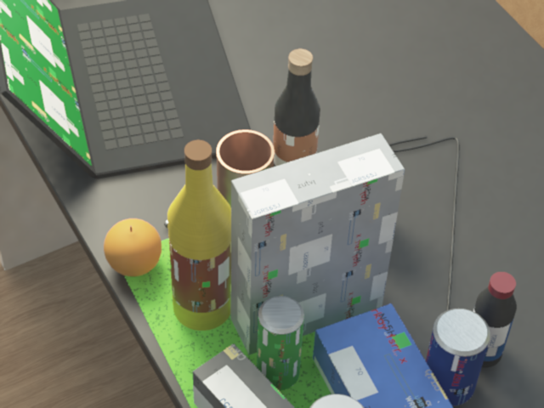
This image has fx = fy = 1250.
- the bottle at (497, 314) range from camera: 1.48 m
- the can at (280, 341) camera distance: 1.44 m
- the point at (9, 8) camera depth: 1.73 m
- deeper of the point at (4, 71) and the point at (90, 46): the point at (90, 46)
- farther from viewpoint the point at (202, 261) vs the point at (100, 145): the point at (100, 145)
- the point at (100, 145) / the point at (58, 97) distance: 0.09 m
